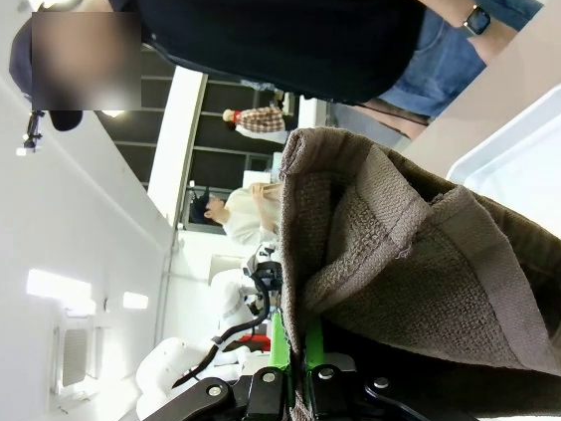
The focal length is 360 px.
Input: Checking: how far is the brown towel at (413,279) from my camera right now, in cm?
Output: About 12 cm.
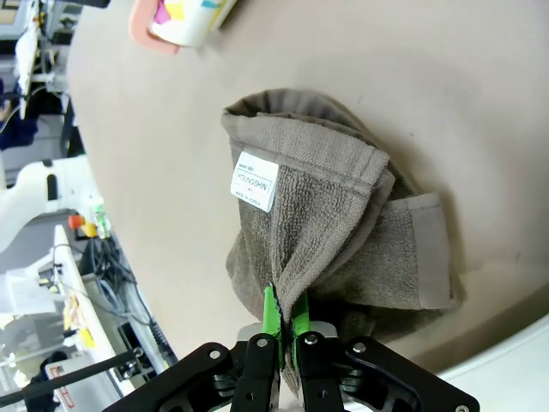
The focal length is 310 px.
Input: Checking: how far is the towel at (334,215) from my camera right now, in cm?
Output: About 11 cm.
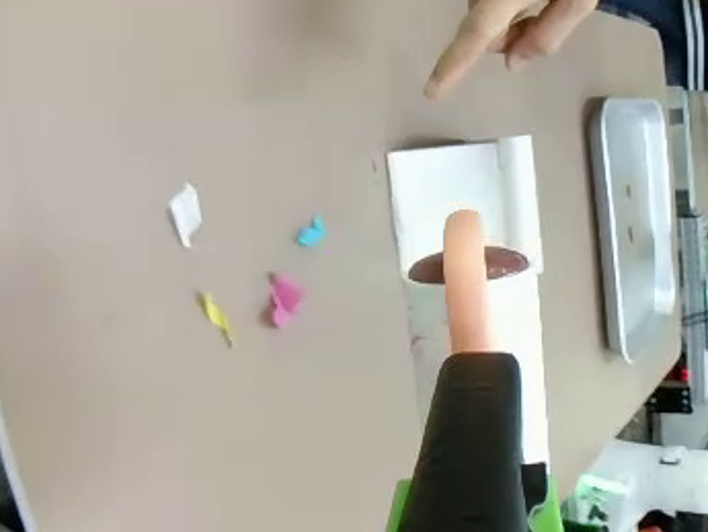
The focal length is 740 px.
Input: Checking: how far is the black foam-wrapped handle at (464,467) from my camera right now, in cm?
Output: About 11 cm.
